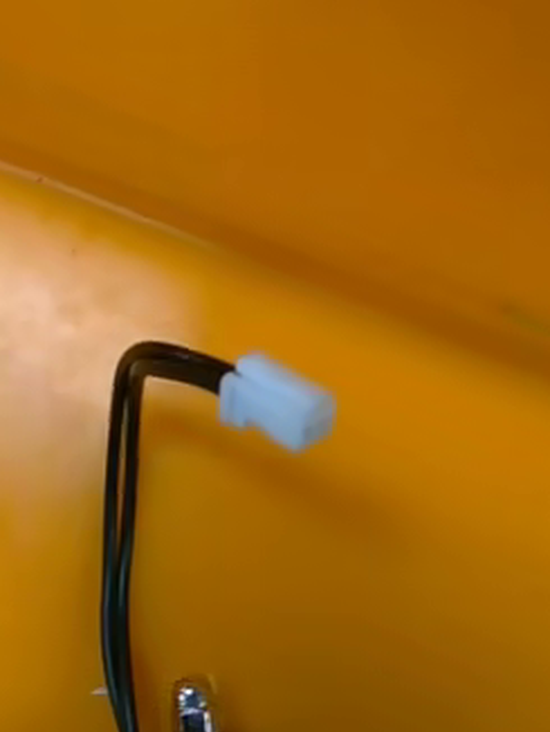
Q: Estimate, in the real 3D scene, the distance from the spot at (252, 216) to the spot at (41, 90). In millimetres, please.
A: 27 mm
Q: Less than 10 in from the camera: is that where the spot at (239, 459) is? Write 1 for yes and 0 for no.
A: 1
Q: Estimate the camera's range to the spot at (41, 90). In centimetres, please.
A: 9.5 cm
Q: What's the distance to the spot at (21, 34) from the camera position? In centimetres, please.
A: 8.6 cm
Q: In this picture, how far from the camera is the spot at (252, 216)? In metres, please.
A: 0.105 m
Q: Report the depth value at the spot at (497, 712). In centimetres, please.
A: 11.0 cm
